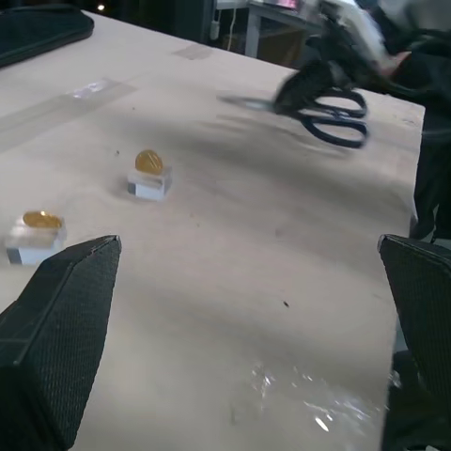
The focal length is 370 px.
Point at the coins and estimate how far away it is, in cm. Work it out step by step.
Position in the image: (41, 220)
Opposite edges: (22, 218), (61, 220)
Apparent span = sqrt((61 - 22)^2 + (220 - 218)^2) = 39 px
Actual span ≈ 2.4 cm
Distance = focal length * actual span / apparent span = 370 * 2.4 / 39 = 22.8 cm
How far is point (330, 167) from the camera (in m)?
0.385
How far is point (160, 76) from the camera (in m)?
0.513
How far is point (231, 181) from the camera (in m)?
0.335
